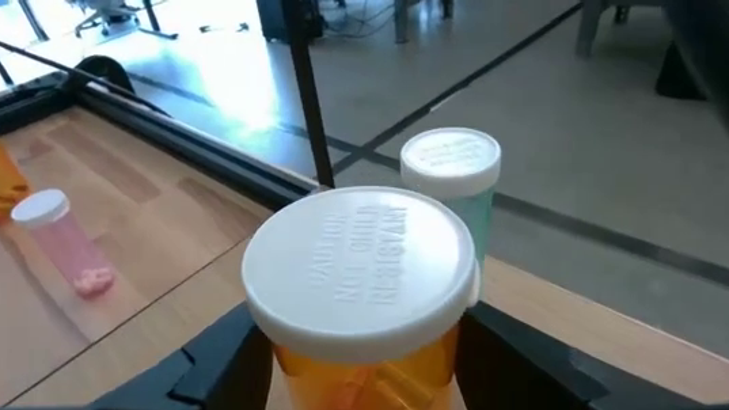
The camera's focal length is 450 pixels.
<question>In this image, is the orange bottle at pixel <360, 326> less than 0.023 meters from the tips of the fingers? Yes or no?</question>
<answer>No</answer>
